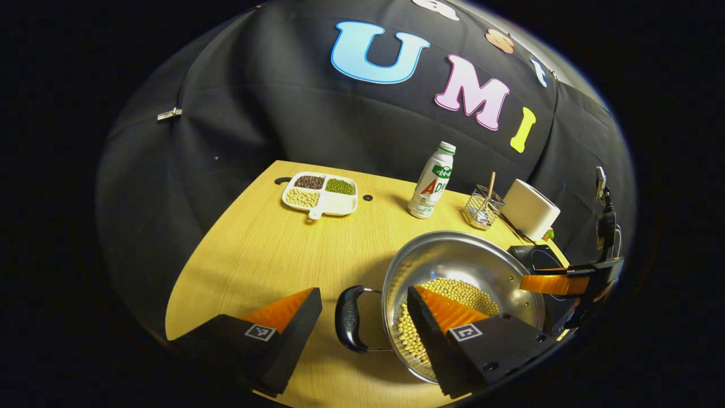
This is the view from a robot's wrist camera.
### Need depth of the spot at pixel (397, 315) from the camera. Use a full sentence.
The spot at pixel (397, 315) appears at a camera distance of 19.4 cm.

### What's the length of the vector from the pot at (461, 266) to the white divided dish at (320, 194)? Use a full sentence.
Measured in 3D, the distance from the pot at (461, 266) to the white divided dish at (320, 194) is 32.5 cm.

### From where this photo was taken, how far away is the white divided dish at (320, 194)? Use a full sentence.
The distance between the lens and the white divided dish at (320, 194) is 38.2 cm.

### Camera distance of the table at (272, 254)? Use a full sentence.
The table at (272, 254) sits 23.6 cm from the camera.

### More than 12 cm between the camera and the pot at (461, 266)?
Yes.

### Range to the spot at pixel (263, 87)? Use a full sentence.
Along the camera's viewing axis, the spot at pixel (263, 87) is 37.1 cm out.

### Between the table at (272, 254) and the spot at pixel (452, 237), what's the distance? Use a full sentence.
In the real scene, the table at (272, 254) and the spot at pixel (452, 237) are separated by 27.9 cm, point to point.

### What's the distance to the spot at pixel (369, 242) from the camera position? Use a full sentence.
The depth of the spot at pixel (369, 242) is 32.0 cm.

